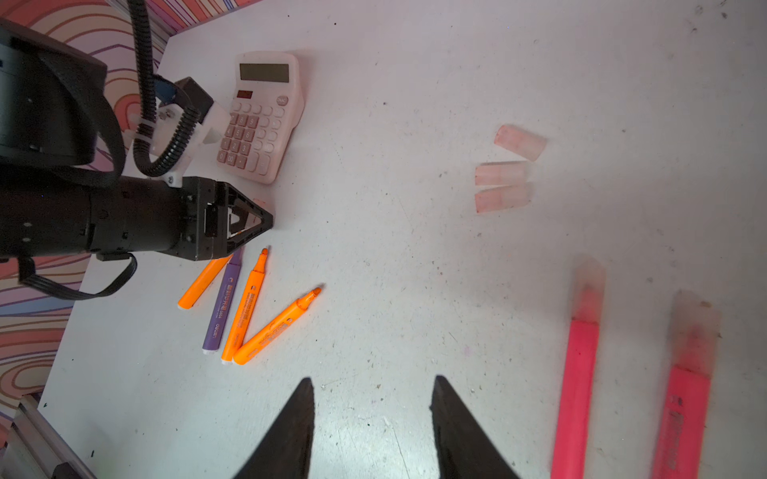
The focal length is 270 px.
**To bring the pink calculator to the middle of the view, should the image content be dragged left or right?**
Right

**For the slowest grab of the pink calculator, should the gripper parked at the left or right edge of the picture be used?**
Right

